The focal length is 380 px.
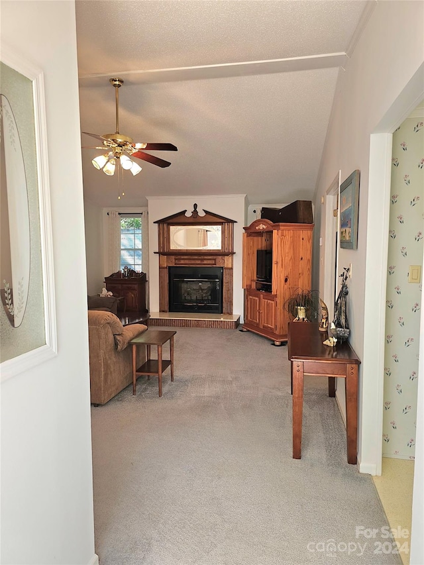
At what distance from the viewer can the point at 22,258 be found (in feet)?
3.97

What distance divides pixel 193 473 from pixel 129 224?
6450mm

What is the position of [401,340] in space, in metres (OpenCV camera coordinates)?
(1.28, 0.39, 2.58)

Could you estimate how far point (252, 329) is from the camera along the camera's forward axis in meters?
6.36

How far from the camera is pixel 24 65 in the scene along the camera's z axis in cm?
120

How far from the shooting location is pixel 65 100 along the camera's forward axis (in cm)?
144

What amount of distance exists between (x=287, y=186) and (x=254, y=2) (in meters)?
4.26

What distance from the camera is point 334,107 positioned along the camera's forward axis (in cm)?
439

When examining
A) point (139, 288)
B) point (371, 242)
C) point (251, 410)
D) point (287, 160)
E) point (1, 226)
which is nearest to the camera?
point (1, 226)

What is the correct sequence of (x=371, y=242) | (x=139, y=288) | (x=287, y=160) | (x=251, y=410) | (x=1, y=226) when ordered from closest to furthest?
(x=1, y=226)
(x=371, y=242)
(x=251, y=410)
(x=287, y=160)
(x=139, y=288)

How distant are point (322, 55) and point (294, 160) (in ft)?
7.72

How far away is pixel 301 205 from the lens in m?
5.88

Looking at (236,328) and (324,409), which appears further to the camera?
(236,328)

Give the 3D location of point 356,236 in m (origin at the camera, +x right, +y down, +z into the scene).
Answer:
(1.03, -0.33, 2.75)

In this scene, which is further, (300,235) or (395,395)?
(300,235)

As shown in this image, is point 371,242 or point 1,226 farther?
point 371,242

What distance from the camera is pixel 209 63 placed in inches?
141

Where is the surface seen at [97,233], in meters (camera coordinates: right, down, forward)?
(-2.40, -1.03, 8.03)

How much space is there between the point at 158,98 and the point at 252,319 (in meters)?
3.67

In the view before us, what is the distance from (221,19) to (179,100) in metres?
1.95

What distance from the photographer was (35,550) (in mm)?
1270

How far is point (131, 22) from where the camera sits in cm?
275

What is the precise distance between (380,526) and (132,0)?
3.40m
